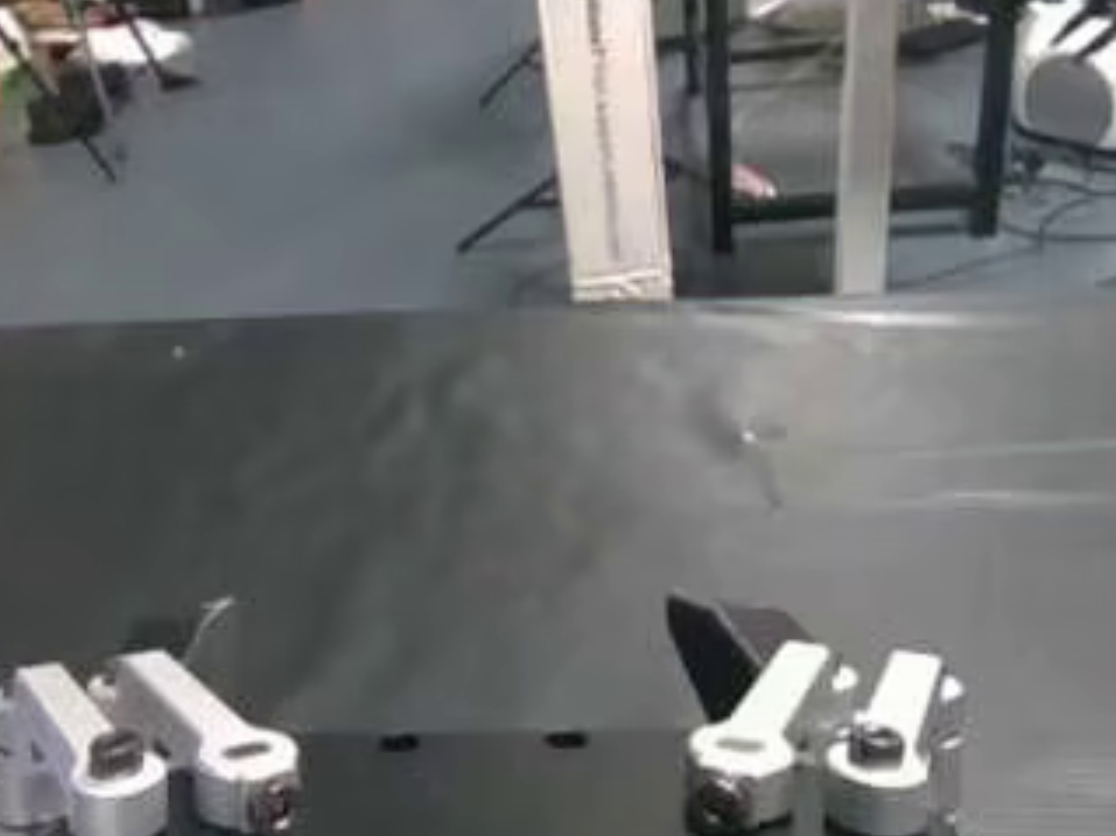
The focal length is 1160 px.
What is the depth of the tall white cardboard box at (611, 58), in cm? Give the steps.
Actual size ≈ 11.1 cm
Edges: (544, 65), (652, 55)
Size in pixels = √((652 − 544)² + (65 − 55)²) = 108 px
Distance = focal length × actual size ÷ size in pixels = 1160 × 11.1 ÷ 108 = 119.2 cm
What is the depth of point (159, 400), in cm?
55.8
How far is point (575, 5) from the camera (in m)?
1.172
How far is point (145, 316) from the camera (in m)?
2.549
